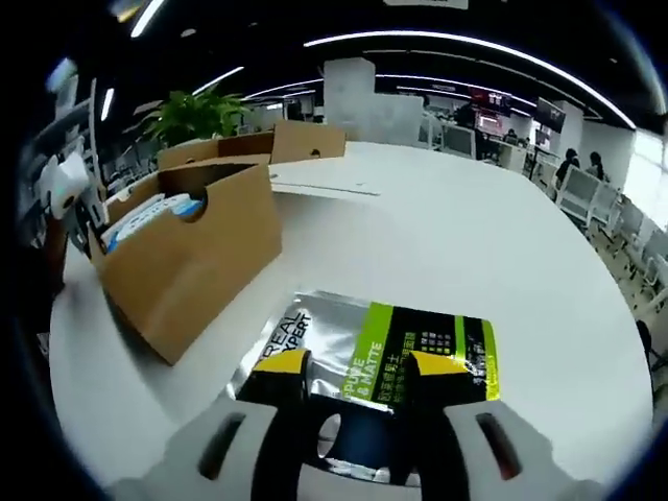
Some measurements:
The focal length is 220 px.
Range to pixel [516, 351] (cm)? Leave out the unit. 12
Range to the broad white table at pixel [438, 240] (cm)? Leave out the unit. 23
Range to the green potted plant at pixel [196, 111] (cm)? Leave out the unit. 47
